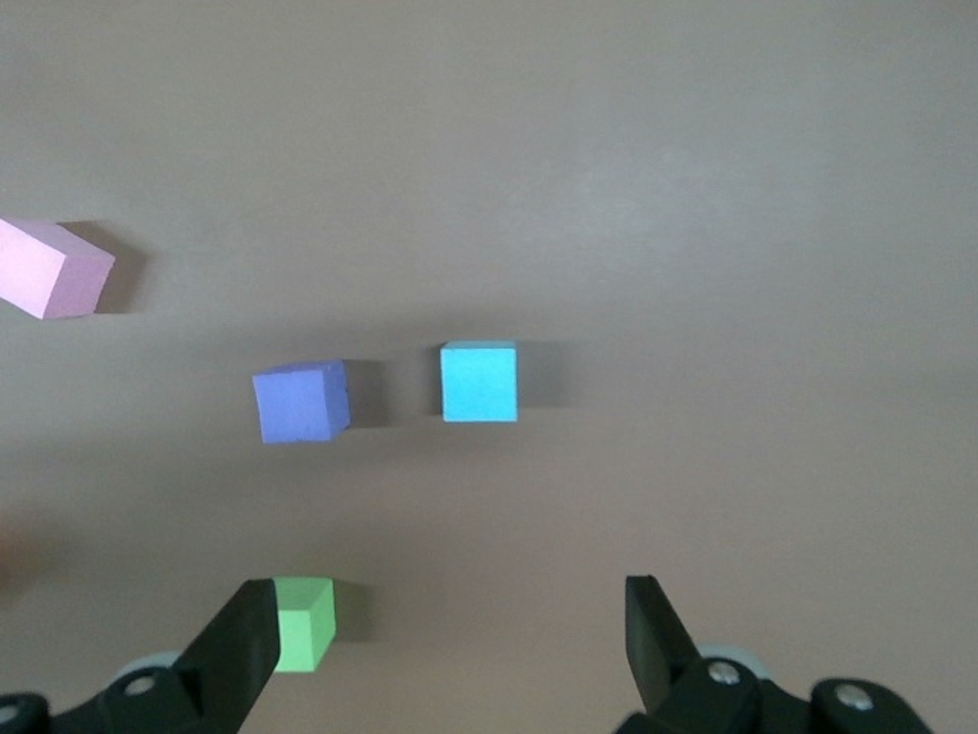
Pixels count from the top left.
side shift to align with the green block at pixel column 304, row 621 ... Left 0.15 m
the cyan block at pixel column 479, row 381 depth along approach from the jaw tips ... 0.31 m
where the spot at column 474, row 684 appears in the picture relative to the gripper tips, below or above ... Below
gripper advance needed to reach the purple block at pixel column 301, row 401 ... 0.32 m
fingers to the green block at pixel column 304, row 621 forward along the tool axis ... 0.33 m
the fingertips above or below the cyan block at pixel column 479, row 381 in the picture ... Below
